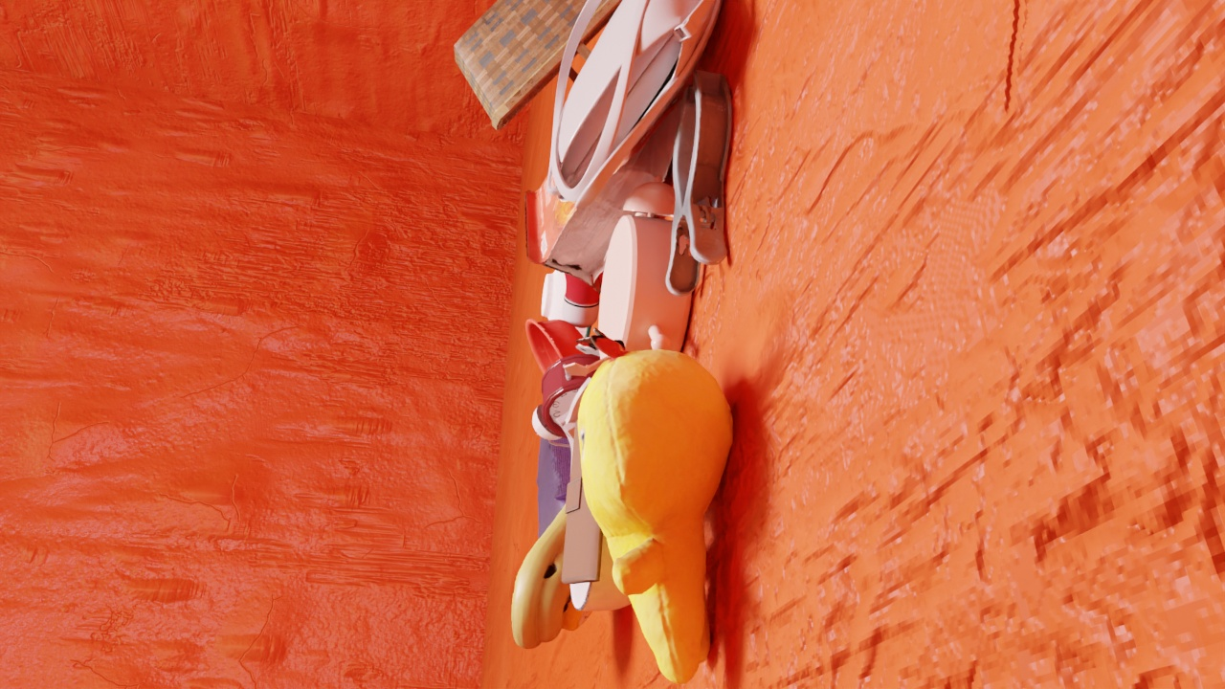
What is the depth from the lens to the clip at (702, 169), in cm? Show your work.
Edge pixels: (703, 71), (692, 292)
True size parallel to the image plane ≈ 15.7 cm
Size in the image = √((703 - 692)² + (292 - 71)²) = 221 px
Focal length ≈ 880 px
Distance = focal length × true size / size in the image = 880 × 15.7 / 221 = 62.5 cm
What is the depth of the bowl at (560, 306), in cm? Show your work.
Edge pixels: (550, 272), (581, 334)
True size parallel to the image plane ≈ 9.5 cm
Size in the image = √((581 - 550)² + (334 - 272)²) = 69 px
Distance = focal length × true size / size in the image = 880 × 9.5 / 69 = 121.2 cm
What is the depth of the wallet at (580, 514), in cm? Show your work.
Edge pixels: (576, 424), (569, 583)
True size parallel to the image plane ≈ 11.2 cm
Size in the image = √((576 - 569)² + (583 - 424)²) = 159 px
Distance = focal length × true size / size in the image = 880 × 11.2 / 159 = 62.0 cm
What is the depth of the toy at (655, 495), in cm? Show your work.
Edge pixels: (666, 349), (666, 679)
True size parallel to the image plane ≈ 19.8 cm
Size in the image = 679 - 349 = 330 px
Distance = focal length × true size / size in the image = 880 × 19.8 / 330 = 52.8 cm
